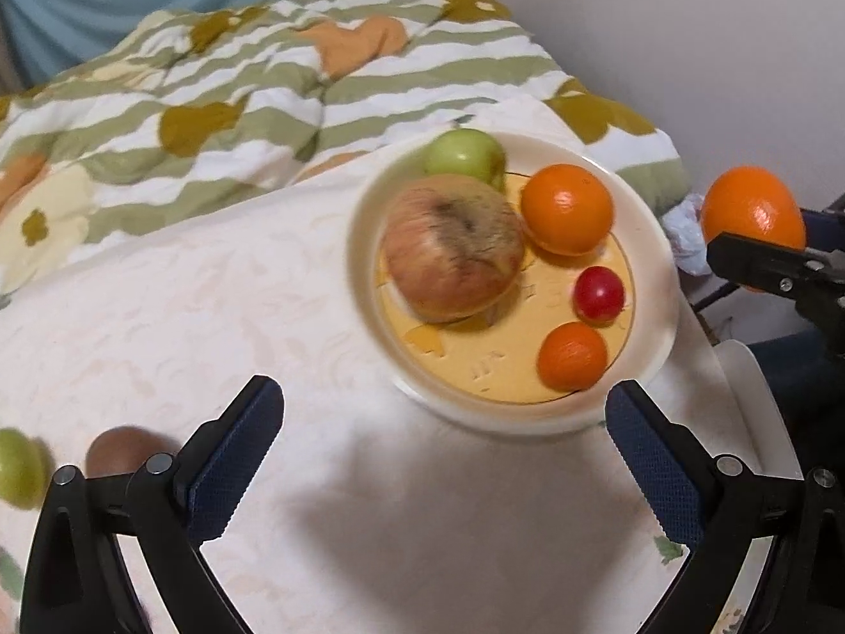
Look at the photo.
Prompt: I need the width of the large blotchy apple near (x=453, y=249).
Response: Maybe 6.9 centimeters.

Prompt: depth of the small red fruit
Response: Maybe 20.6 centimeters.

Prompt: Between the small orange and the green apple near (x=465, y=153), which is further from where the shot was taken?
Response: That's the green apple.

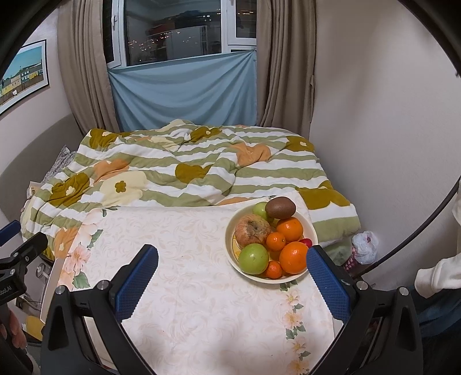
Prompt: I need the width of the green apple near (x=253, y=259).
Response: Maybe 5.2 centimeters.

Prompt: depth of the cream bowl
Response: Maybe 35.3 centimeters.

Prompt: Between the blotchy reddish apple near (x=253, y=229) and the plastic bag, which is further from where the shot was taken?
Response: That's the plastic bag.

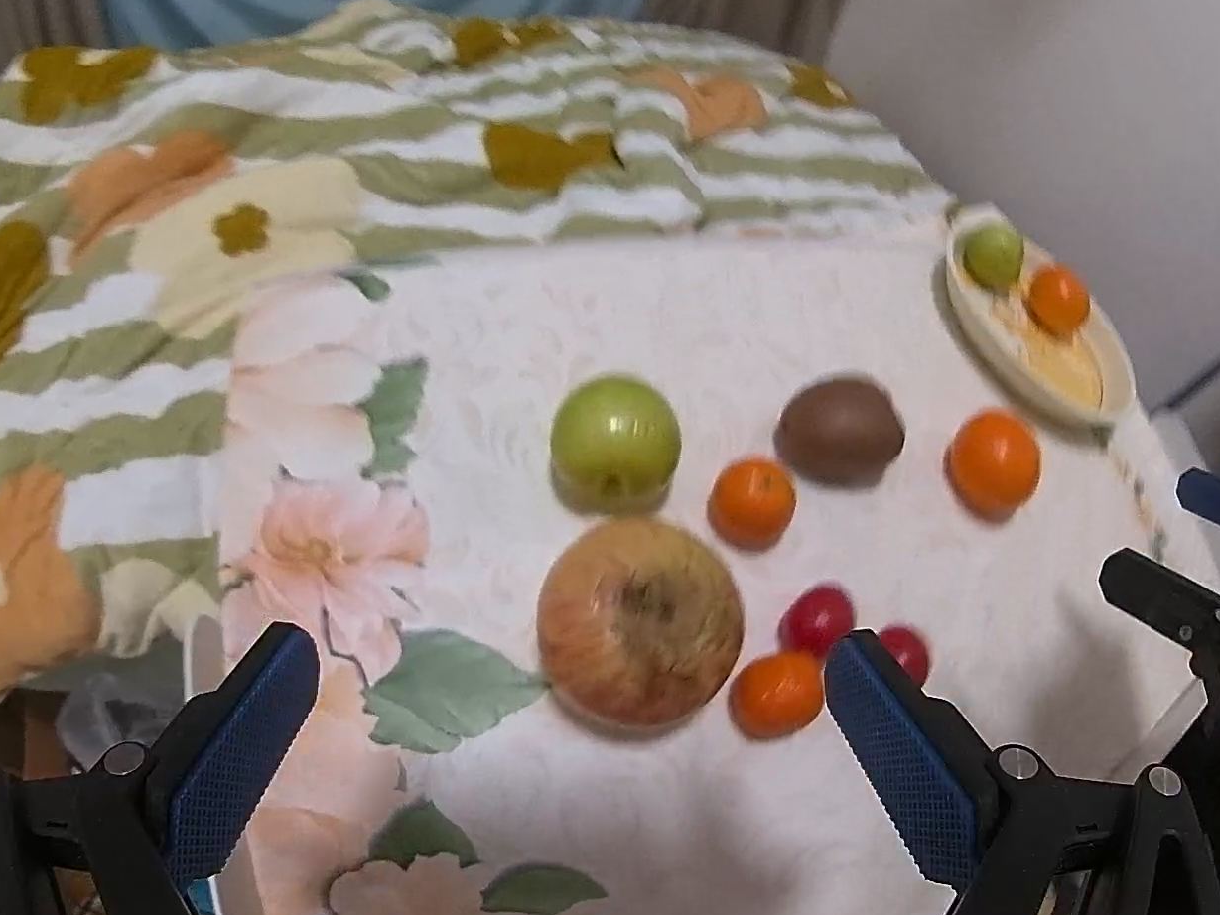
Prompt: I need the width of the russet apple near (x=640, y=623).
Response: Maybe 7.0 centimeters.

Prompt: depth of the russet apple near (x=640, y=623)
Response: Maybe 18.0 centimeters.

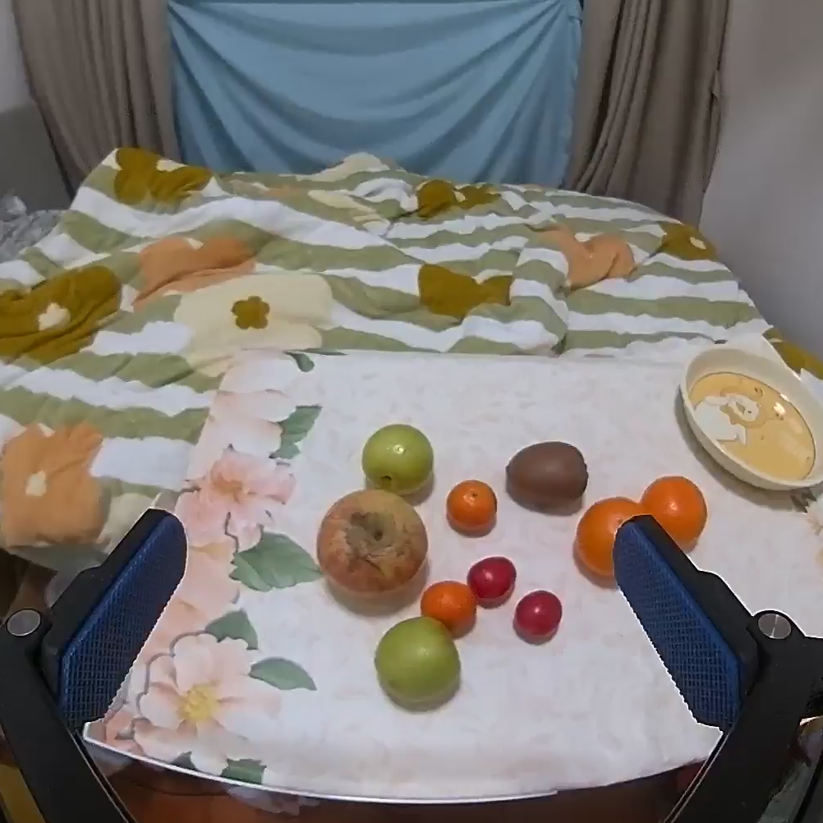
Prompt: depth of the floral tablecloth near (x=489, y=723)
Response: Maybe 25.2 centimeters.

